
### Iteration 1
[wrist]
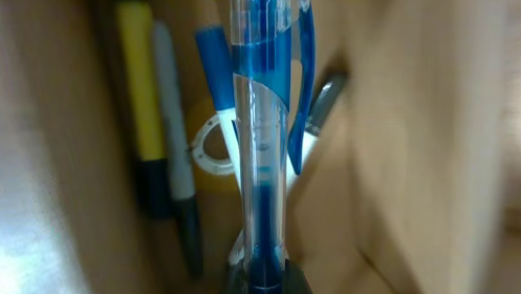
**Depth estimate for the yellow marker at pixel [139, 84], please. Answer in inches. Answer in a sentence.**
From the viewpoint of this photo, the yellow marker at pixel [139, 84] is 6.6 inches away.

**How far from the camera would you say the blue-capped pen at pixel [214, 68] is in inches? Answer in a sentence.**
The distance from the camera to the blue-capped pen at pixel [214, 68] is 7.0 inches.


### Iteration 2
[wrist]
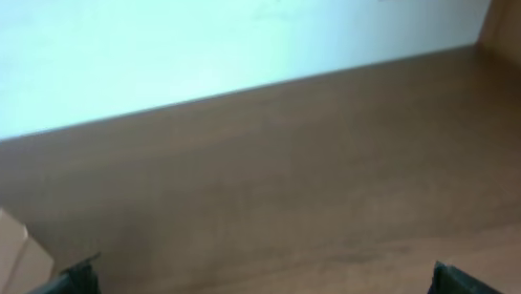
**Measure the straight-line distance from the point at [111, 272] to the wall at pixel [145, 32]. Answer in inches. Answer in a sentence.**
A straight line from the point at [111, 272] to the wall at pixel [145, 32] would be 15.5 inches long.

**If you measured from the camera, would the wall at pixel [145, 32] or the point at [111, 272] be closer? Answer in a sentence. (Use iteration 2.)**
From the camera's viewpoint, the closer of the wall at pixel [145, 32] and the point at [111, 272] is the point at [111, 272].

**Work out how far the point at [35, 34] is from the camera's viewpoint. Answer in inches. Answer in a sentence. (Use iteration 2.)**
The point at [35, 34] lies at roughly 22.0 inches from the camera.

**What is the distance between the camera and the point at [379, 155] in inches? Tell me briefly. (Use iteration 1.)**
The depth of the point at [379, 155] is 7.3 inches.

